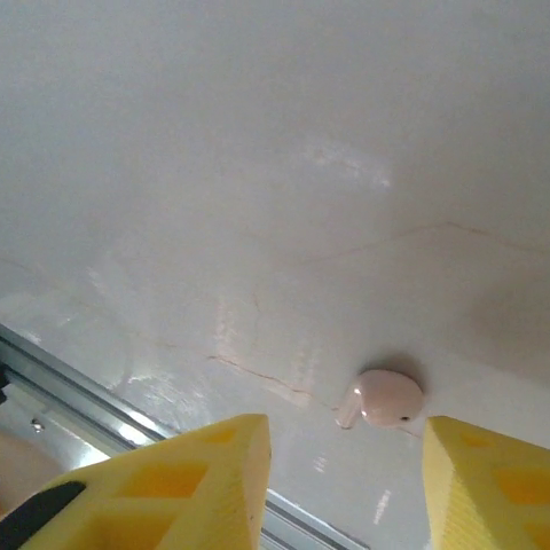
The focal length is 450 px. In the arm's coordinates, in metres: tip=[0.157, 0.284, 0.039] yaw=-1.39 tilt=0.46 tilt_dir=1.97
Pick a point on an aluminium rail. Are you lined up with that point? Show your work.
Aluminium rail: at (56, 397)
Going straight down, the gripper lands at: (394, 354)
Gap right in the image: about -0.199 m
Gap up in the image: about -0.117 m
Image right, in the arm's axes = (cos(yaw), sin(yaw)) = (cos(-1.39), sin(-1.39)) = (0.180, -0.984)
Image up, in the arm's axes = (-sin(yaw), cos(yaw)) = (0.984, 0.180)
Move = gap right * image right + gap up * image up = -0.199 * (0.180, -0.984) + (-0.117) * (0.984, 0.180) = (-0.151, 0.175) m
New position = tip + move = (0.157, 0.284) + (-0.151, 0.175) = (0.006, 0.459) m
Length of the move = sqrt((-0.151)^2 + 0.175^2) = 0.231 m
Lined up (within 0.02 m)? 0.231 >= 0.02, so no
